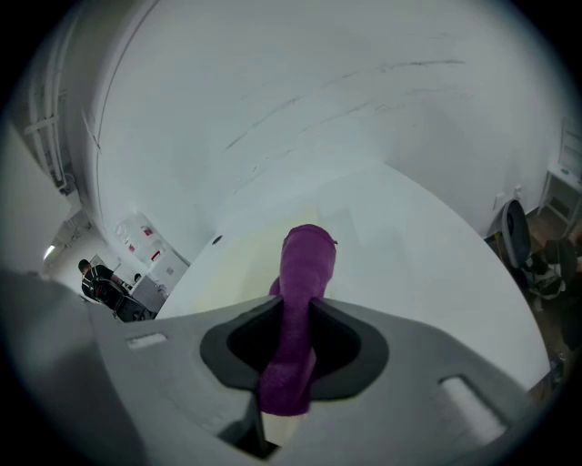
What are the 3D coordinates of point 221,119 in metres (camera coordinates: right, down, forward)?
(-0.278, -0.424, 0.408)

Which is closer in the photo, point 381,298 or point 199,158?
point 381,298

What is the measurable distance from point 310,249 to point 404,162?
55.6 cm

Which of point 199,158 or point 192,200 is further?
point 192,200

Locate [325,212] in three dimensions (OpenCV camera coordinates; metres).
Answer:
(0.084, -0.046, 0.358)

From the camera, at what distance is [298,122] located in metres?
0.394

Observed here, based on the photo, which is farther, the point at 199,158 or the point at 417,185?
the point at 199,158

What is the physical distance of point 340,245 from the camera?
24.8 cm

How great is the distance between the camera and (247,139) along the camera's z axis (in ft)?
1.476

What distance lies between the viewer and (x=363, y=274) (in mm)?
182

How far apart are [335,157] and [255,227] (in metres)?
0.386

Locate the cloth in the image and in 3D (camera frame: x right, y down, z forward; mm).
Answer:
[305, 269], at (9, 31, 105)

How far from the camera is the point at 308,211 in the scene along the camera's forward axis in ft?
1.322

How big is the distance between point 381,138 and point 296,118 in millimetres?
297

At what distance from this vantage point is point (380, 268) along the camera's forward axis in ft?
0.571

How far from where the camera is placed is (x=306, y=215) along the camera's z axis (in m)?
0.395

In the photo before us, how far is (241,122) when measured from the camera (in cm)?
41.2

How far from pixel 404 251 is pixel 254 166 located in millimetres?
549

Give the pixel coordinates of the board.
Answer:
(238,264)
